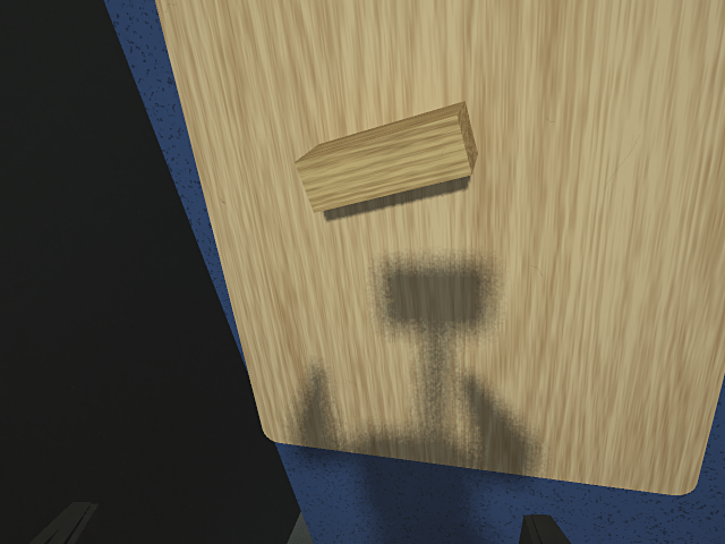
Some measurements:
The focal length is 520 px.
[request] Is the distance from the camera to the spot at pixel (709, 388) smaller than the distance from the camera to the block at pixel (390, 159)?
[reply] No
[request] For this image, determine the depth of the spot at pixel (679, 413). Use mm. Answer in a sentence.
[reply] The spot at pixel (679, 413) lies at roughly 356 mm from the camera.
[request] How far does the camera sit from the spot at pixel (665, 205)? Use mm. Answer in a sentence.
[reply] Along the camera's viewing axis, the spot at pixel (665, 205) is 298 mm out.
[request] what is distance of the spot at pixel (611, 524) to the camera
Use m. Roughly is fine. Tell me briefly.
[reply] The spot at pixel (611, 524) sits 0.42 m from the camera.
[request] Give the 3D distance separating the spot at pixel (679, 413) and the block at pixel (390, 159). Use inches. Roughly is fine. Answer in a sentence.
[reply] The direct distance between the spot at pixel (679, 413) and the block at pixel (390, 159) works out to 10 in.
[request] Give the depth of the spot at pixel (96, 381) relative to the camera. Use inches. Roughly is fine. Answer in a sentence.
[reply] Along the camera's viewing axis, the spot at pixel (96, 381) is 28 in out.
